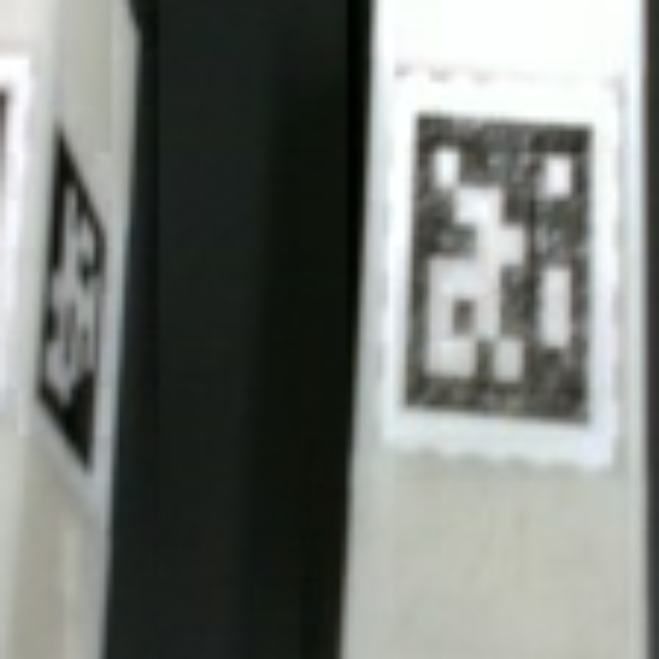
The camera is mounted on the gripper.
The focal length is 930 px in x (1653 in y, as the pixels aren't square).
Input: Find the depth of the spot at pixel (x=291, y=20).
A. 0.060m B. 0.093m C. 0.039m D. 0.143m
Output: D. 0.143m
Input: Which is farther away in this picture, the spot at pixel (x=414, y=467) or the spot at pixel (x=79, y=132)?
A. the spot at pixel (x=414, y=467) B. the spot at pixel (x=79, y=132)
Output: B. the spot at pixel (x=79, y=132)
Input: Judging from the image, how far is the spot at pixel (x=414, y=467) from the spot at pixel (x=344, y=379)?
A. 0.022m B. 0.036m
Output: B. 0.036m
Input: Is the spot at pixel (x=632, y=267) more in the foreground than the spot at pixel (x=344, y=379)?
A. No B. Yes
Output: B. Yes
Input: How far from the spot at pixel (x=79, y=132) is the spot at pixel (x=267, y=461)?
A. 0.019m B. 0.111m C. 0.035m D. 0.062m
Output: C. 0.035m
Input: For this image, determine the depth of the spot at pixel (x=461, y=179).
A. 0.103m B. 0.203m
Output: A. 0.103m
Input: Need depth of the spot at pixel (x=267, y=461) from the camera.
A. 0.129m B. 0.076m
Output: A. 0.129m
